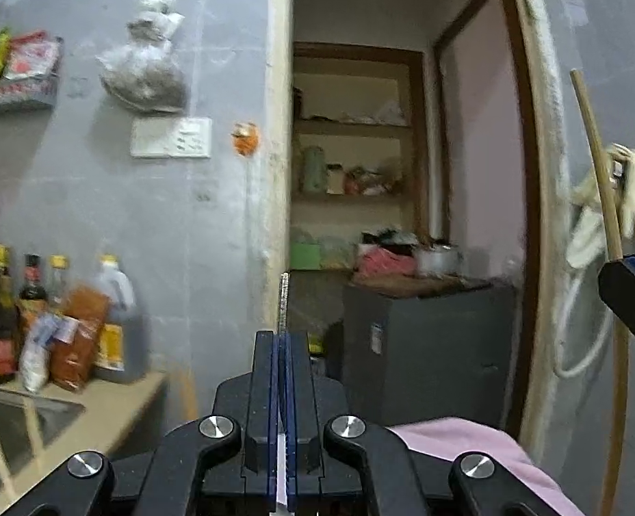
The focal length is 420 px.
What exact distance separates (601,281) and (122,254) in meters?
0.867

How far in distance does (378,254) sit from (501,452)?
1.546m

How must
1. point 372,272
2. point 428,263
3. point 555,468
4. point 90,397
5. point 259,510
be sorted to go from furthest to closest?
1. point 372,272
2. point 428,263
3. point 555,468
4. point 90,397
5. point 259,510

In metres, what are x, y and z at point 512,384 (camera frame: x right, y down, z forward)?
(0.579, 0.374, 1.102)

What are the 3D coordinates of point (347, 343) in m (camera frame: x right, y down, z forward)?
(0.128, 0.353, 1.704)

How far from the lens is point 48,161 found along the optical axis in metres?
0.796

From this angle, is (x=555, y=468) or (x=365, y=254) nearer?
(x=555, y=468)

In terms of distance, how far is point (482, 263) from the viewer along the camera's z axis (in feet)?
5.569

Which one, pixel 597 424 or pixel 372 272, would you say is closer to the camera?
pixel 597 424

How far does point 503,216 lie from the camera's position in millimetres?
1503

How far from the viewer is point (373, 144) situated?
89.48 inches

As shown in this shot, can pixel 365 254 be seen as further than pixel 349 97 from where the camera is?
No

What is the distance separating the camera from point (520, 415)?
3.429ft

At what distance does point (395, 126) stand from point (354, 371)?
1.337m

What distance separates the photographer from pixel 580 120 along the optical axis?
0.945 meters

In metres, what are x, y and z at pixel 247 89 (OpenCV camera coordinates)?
(-0.147, -0.365, 0.849)

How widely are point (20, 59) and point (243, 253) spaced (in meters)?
0.697

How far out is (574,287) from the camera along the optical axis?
83.6 cm

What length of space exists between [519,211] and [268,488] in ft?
4.971

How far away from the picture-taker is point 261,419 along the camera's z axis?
8.2cm

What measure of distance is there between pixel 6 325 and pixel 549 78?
140.8cm

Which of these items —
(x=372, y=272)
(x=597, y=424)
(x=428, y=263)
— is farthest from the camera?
(x=372, y=272)

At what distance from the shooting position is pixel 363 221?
2.256m
